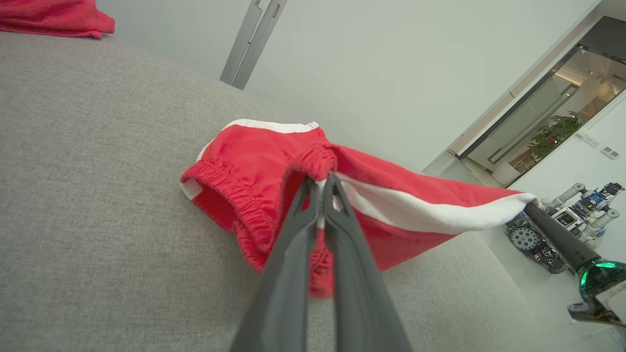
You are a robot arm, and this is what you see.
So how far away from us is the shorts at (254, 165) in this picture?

Around 229 millimetres.

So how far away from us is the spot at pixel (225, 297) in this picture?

Around 168 millimetres.

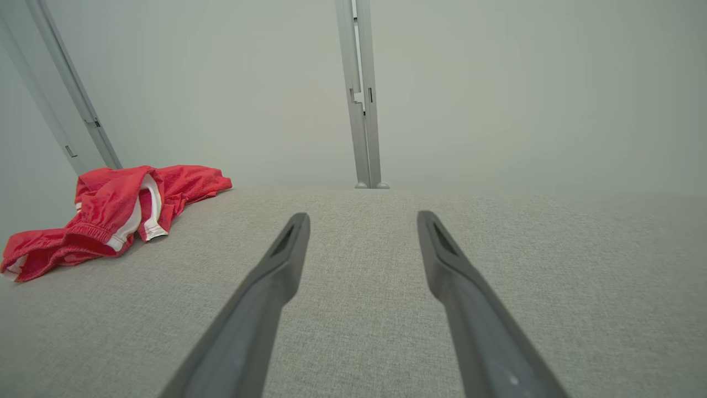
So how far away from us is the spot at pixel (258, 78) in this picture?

Around 756 millimetres.

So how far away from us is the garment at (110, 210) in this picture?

Around 353 millimetres.

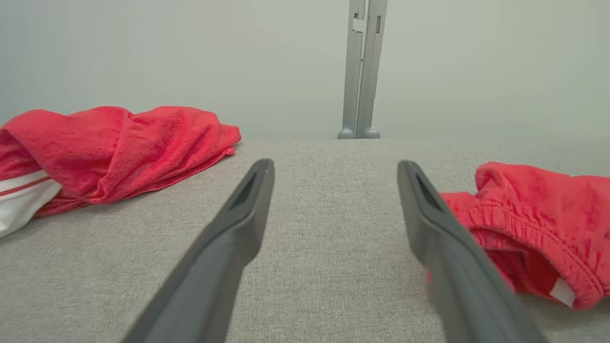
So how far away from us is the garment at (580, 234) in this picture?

Around 179 millimetres.

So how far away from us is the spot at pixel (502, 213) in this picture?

Around 178 millimetres.

